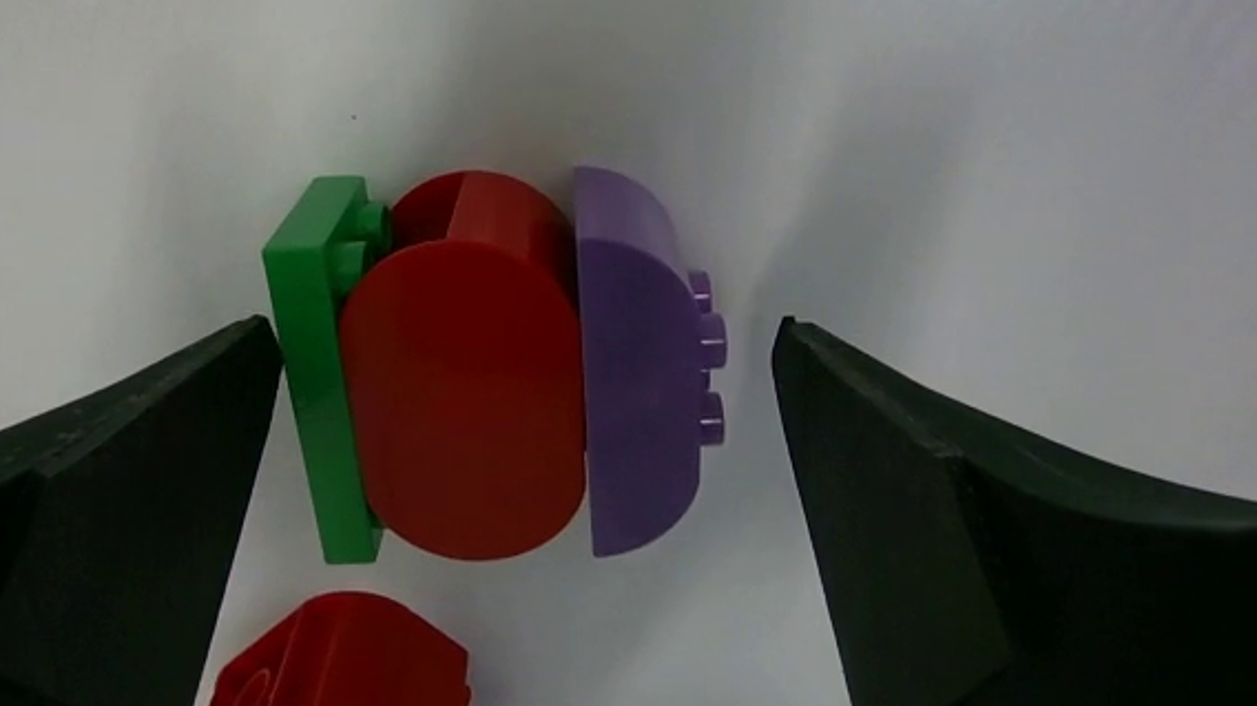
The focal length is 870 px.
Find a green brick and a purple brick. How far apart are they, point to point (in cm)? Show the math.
Green brick: at (335, 231), depth ≈ 13.9 cm
Purple brick: at (653, 330), depth ≈ 13.6 cm
Offset in the image plane ≈ 5.3 cm
Depth offset = 13.9 − 13.6 = 0.3 cm
Total distance = √(offset in the image plane² + depth offset²) = √(5.3² + 0.3²) = 5.3 cm
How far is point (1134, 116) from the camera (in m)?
0.155
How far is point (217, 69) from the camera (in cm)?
15.3
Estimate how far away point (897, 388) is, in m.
0.108
